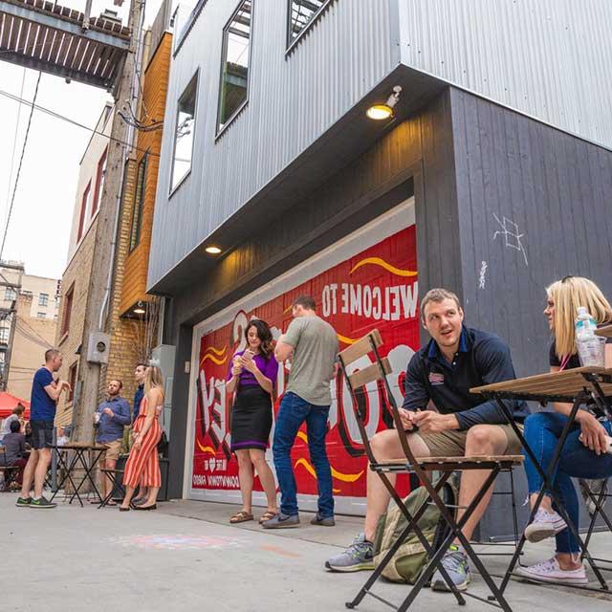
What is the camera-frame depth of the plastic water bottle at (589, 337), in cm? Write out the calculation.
Edges: (585, 307), (589, 367)
Actual size across the line of sight: about 23.5 cm
Apparent size = sqrt((589 - 585)^2 + (367 - 307)^2) = 60 px
Focal length: about 600 px
Depth = focal length * actual size / apparent size = 600 * 23.5 / 60 = 235.0 cm
